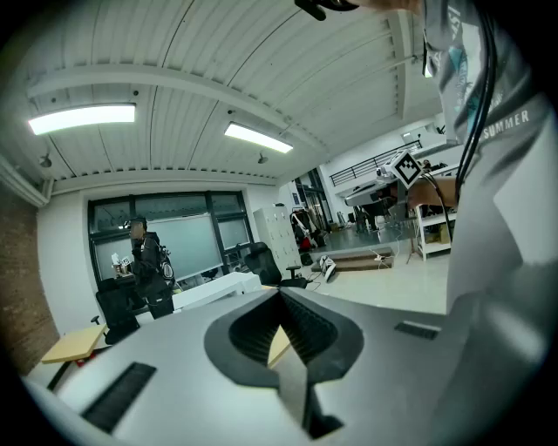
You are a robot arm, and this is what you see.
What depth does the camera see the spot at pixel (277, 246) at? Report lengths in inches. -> It's roughly 130.2 inches from the lens.
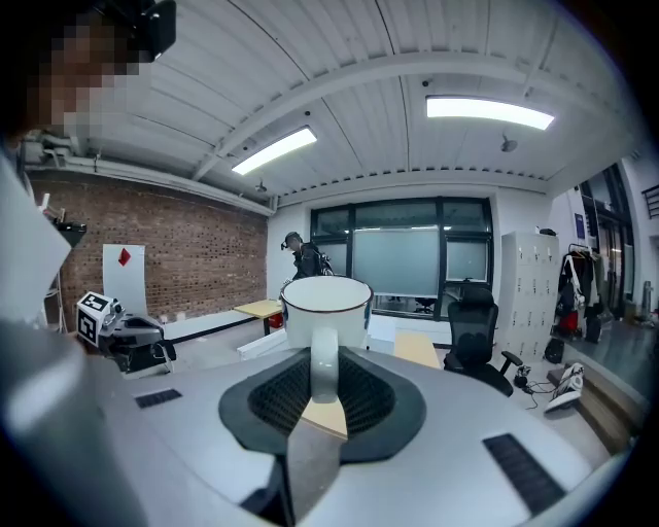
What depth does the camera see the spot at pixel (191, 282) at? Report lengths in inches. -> It's roughly 88.2 inches from the lens.
